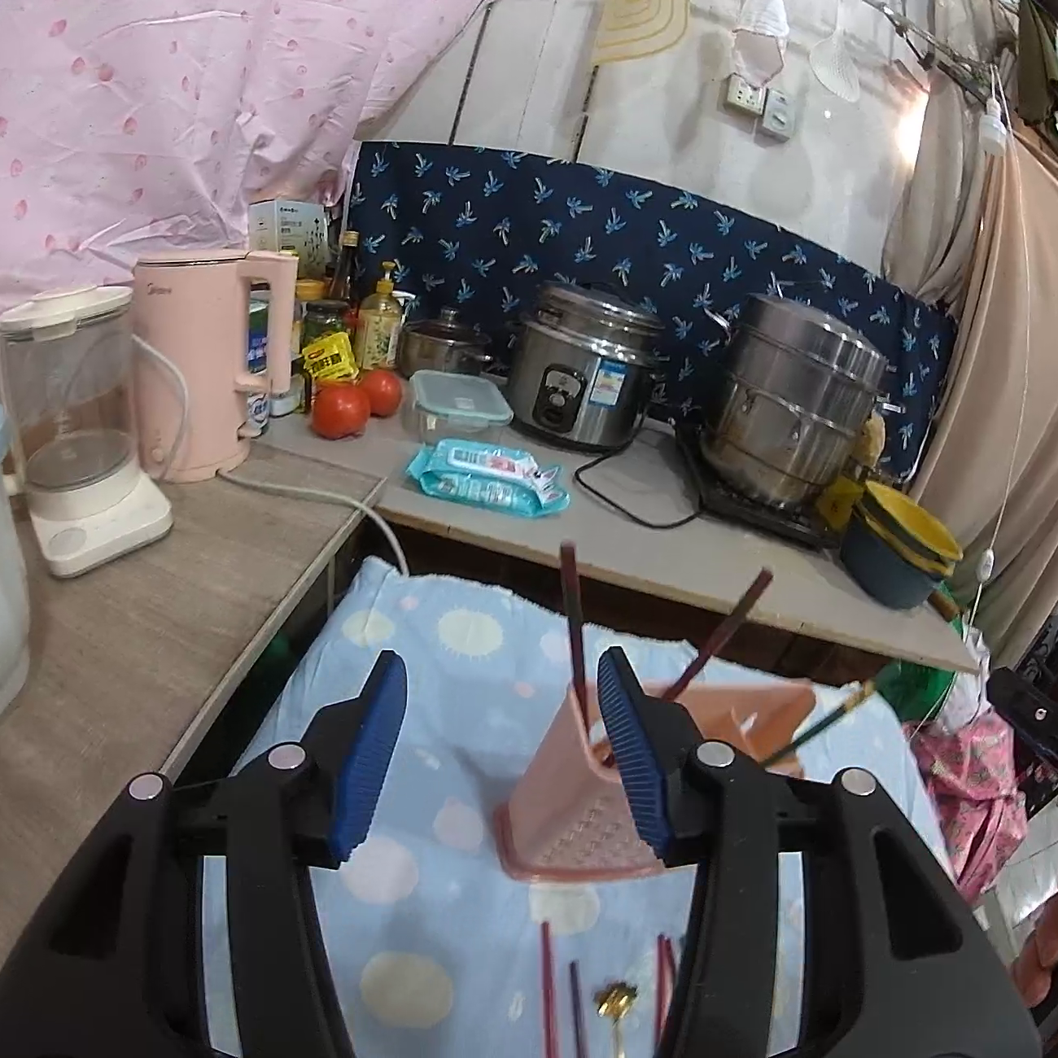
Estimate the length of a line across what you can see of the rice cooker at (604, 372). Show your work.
True size ≈ 23.5 cm
Edges: (515, 352), (653, 383)
Size in pixels = √((653 - 515)² + (383 - 352)²) = 141 px
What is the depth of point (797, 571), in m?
0.673
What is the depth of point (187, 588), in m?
0.349
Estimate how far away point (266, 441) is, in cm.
63.6
